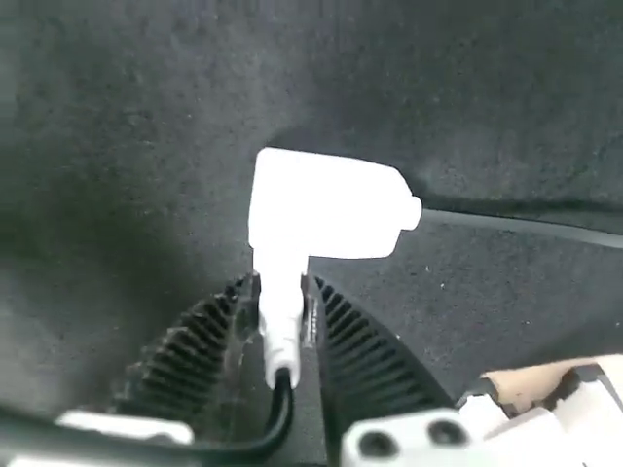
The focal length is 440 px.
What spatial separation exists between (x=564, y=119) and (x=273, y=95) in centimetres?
9.3

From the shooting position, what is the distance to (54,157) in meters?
0.144

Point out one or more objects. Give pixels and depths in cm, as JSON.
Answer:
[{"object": "white outlet socket", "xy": [326, 204], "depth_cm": 13.6}]

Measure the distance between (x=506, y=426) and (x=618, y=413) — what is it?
0.053 meters

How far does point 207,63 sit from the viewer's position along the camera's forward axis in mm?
130

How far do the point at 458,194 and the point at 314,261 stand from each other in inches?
2.29

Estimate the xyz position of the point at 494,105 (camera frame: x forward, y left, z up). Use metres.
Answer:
(0.139, -0.059, 0.038)

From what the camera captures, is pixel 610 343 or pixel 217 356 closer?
pixel 217 356

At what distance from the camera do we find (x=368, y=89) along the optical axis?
13.5 centimetres

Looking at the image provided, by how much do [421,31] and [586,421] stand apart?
0.204 m

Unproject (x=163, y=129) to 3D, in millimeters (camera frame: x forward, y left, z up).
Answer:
(140, 45, 31)

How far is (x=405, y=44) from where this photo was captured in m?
0.128

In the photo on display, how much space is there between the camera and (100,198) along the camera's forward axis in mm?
153

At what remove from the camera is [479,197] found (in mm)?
157

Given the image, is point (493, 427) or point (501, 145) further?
point (493, 427)

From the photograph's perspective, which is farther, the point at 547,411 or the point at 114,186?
the point at 547,411

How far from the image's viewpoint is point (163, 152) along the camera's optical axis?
144 mm

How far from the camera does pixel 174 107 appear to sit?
5.38 inches
